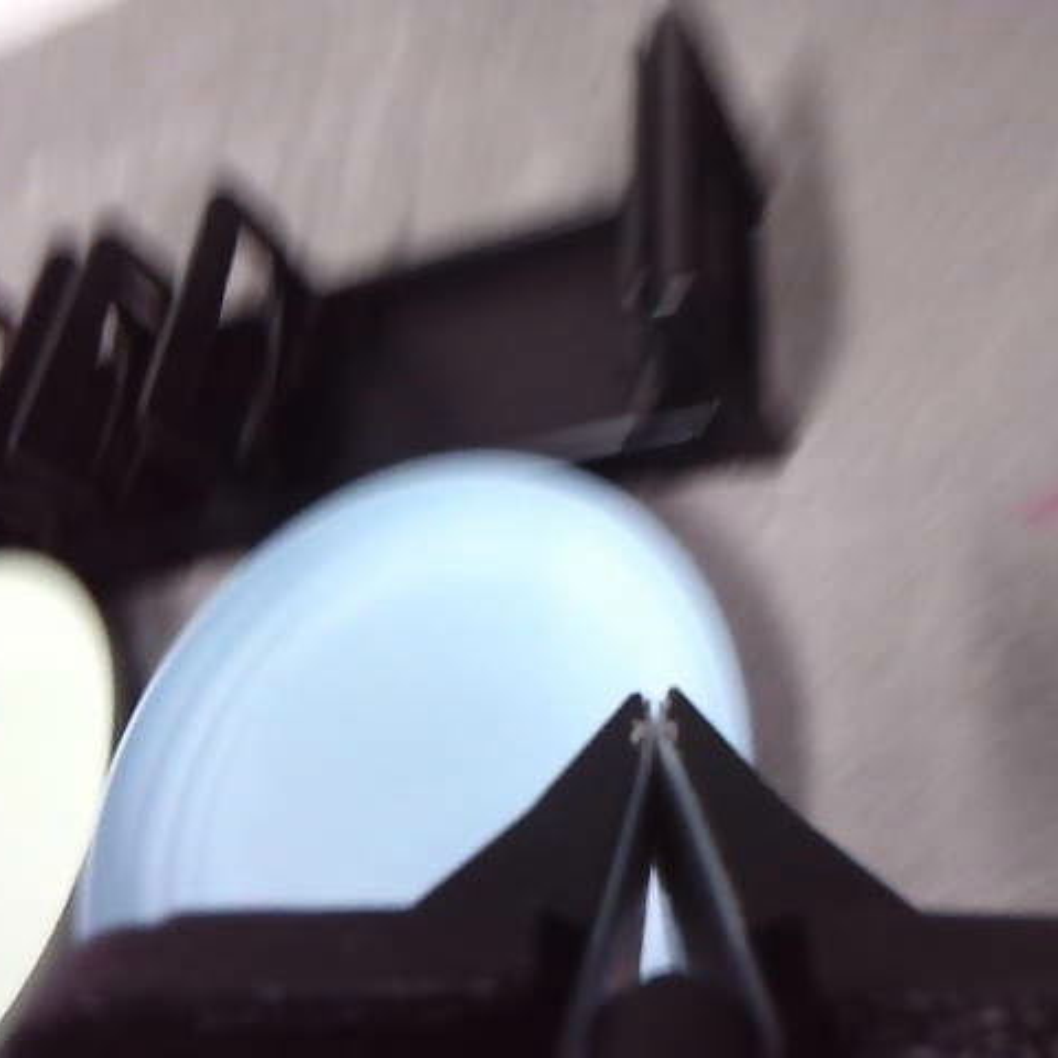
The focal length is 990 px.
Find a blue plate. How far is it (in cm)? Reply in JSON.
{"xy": [408, 684], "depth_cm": 30.9}
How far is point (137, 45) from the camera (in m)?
0.625
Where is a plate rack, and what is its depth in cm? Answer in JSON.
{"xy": [486, 364], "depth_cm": 35.5}
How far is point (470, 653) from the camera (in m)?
0.305
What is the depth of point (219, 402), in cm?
32.8
